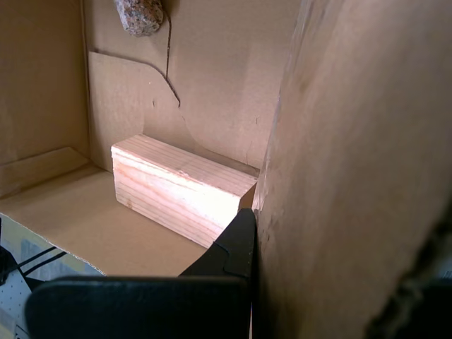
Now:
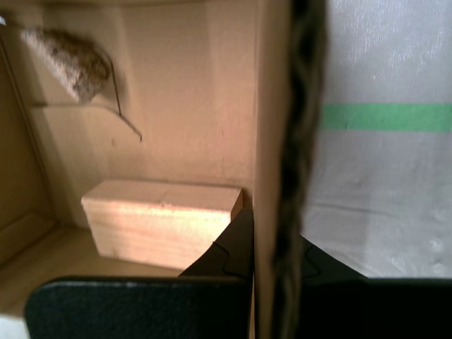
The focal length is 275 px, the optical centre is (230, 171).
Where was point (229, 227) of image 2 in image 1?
on the gripper
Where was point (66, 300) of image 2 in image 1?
on the gripper
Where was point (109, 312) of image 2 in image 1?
on the gripper
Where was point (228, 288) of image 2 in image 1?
on the gripper
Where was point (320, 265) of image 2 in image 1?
on the gripper
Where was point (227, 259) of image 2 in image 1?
on the gripper
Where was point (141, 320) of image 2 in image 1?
on the gripper
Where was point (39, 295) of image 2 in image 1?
on the gripper
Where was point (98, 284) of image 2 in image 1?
on the gripper
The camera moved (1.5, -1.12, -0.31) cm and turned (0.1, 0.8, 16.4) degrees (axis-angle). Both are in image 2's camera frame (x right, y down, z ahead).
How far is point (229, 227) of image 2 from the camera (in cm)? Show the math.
In image 1: it moves with the camera, so can't triangulate
Depth ~ 8.5 cm
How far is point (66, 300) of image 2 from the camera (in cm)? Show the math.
In image 1: it moves with the camera, so can't triangulate
Depth ~ 3.4 cm
